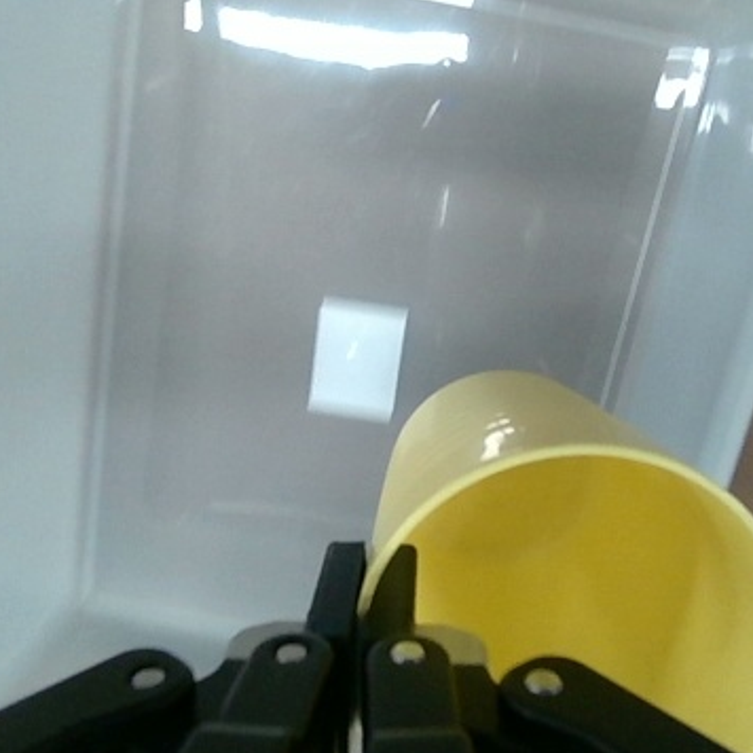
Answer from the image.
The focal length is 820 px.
If the image centre were the origin and the x-axis pointed left, would the yellow cup's x value be positive or negative?
[A] negative [B] positive
Answer: [A] negative
After the wrist spins the camera 360 degrees about its viewing axis, where does the yellow cup appear, right or left?
[A] left [B] right
Answer: [B] right
